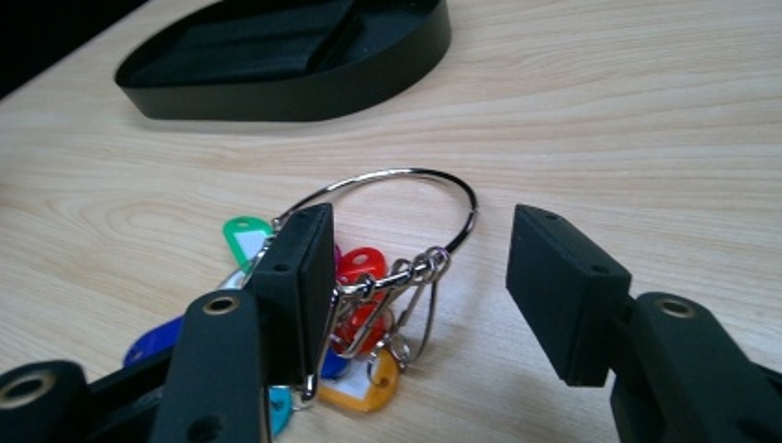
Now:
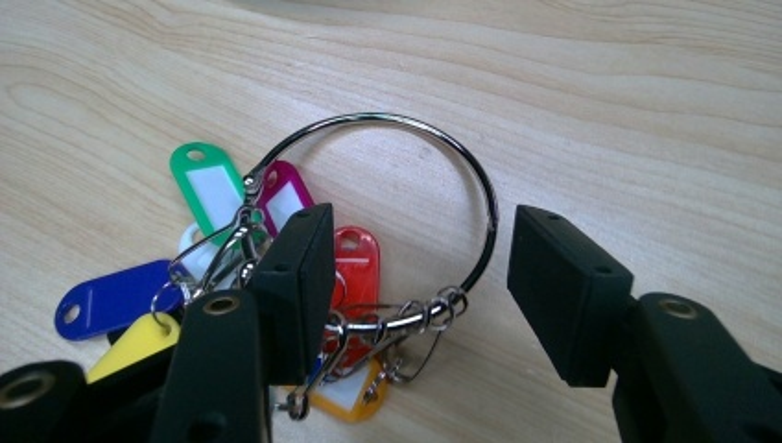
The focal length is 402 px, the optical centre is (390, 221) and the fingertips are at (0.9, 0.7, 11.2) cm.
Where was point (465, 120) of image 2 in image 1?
[452, 162]
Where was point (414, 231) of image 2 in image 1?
[417, 245]
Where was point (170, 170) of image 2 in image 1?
[224, 239]
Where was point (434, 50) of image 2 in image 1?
[422, 127]
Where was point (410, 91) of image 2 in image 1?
[406, 154]
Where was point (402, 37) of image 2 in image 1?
[398, 125]
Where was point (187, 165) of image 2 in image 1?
[235, 229]
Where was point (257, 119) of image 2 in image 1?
[291, 197]
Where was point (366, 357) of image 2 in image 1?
[374, 349]
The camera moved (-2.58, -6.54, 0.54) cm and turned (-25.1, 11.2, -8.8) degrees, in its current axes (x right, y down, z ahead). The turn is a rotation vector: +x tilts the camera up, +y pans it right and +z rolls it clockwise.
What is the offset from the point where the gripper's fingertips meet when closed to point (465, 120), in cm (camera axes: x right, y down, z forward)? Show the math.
Match in image 1: (452, 162)
Lens distortion: small
Without the rotation = (452, 162) rotated by (25.1, -11.2, 8.8) degrees = (401, -35)
Disparity in y = -35 − 120 = -155 px
Pixels from centre = -35 − 221 = -256 px
Depth = (focal length × move down − pixels from centre × move ahead) ÷ disparity = (402 × (-6.54) − (-256) × 0.54) ÷ (-155) = (-2629.08 − (-138.24)) ÷ (-155) = -2490.84 ÷ (-155) = 16.1 cm
Right of the camera = (x − centre x) × depth ÷ focal length = (465 − 390) × 16.1 ÷ 402 = 3.0 cm
Down from the camera = (y − centre y) × depth ÷ focal length = (120 − 221) × 16.1 ÷ 402 = -4.0 cm
From the fingertips = (right, down, depth) − fingertips = (3.0, -4.0, 16.1) − (0.9, 0.7, 11.2) = (2.1, -4.7, 4.9) cm
Is that point where the fingertips would close? no
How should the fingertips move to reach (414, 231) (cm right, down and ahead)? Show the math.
Match in image 1: (417, 245)
Lens distortion: small
Without the rotation = (417, 245) rotated by (25.1, -11.2, 8.8) degrees = (346, 59)
Disparity in y = 59 − 231 = -172 px
Pixels from centre = 59 − 221 = -162 px
Depth = (focal length × move down − pixels from centre × move ahead) ÷ disparity = (402 × (-6.54) − (-162) × 0.54) ÷ (-172) = (-2629.08 − (-87.48)) ÷ (-172) = -2541.6 ÷ (-172) = 14.8 cm
Right of the camera = (x − centre x) × depth ÷ focal length = (414 − 390) × 14.8 ÷ 402 = 0.9 cm
Down from the camera = (y − centre y) × depth ÷ focal length = (231 − 221) × 14.8 ÷ 402 = 0.4 cm
From the fingertips = (right, down, depth) − fingertips = (0.9, 0.4, 14.8) − (0.9, 0.7, 11.2) = (0.0, -0.3, 3.6) cm
Is that point where the fingertips would close? no
